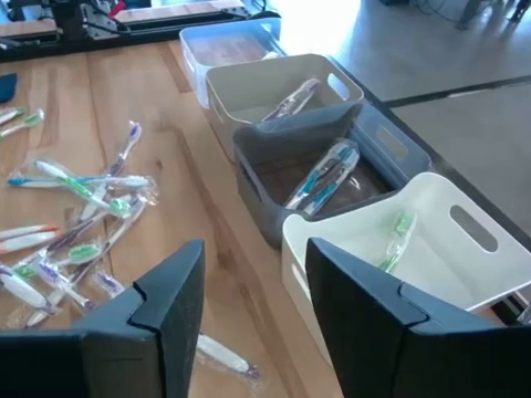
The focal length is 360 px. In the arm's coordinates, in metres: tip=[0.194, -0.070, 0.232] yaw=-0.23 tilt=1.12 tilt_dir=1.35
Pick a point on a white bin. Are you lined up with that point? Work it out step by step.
White bin: pixel (468, 271)
Going straight down, the gripper lands: below the image
Gap right in the image ≈ 0.235 m
Gap up in the image ≈ 0.137 m
Image right, in the arm's axes = (cos(yaw), sin(yaw)) = (cos(-0.23), sin(-0.23)) = (0.974, -0.228)
Image up, in the arm's axes = (-sin(yaw), cos(yaw)) = (0.228, 0.974)
Move = gap right × image right + gap up × image up = 0.235 × (0.974, -0.228) + 0.137 × (0.228, 0.974) = (0.260, 0.080) m
New position = tip + move = (0.194, -0.070) + (0.260, 0.080) = (0.454, 0.010) m
Distance to move = √(0.260² + 0.080²) = 0.272 m
Lined up (within 0.02 m)? 0.272 ≥ 0.02, so no
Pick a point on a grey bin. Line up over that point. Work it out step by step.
Grey bin: pixel (279, 154)
Going straight down, the gripper lands: below the image
Gap right in the image ≈ 0.053 m
Gap up in the image ≈ 0.310 m
Image right, in the arm's axes = (cos(yaw), sin(yaw)) = (cos(-0.23), sin(-0.23)) = (0.974, -0.228)
Image up, in the arm's axes = (-sin(yaw), cos(yaw)) = (0.228, 0.974)
Move = gap right × image right + gap up × image up = 0.053 × (0.974, -0.228) + 0.310 × (0.228, 0.974) = (0.122, 0.290) m
New position = tip + move = (0.194, -0.070) + (0.122, 0.290) = (0.316, 0.220) m
Distance to move = √(0.122² + 0.290²) = 0.315 m
Lined up before the move (within 0.02 m)? 0.315 ≥ 0.02, so no
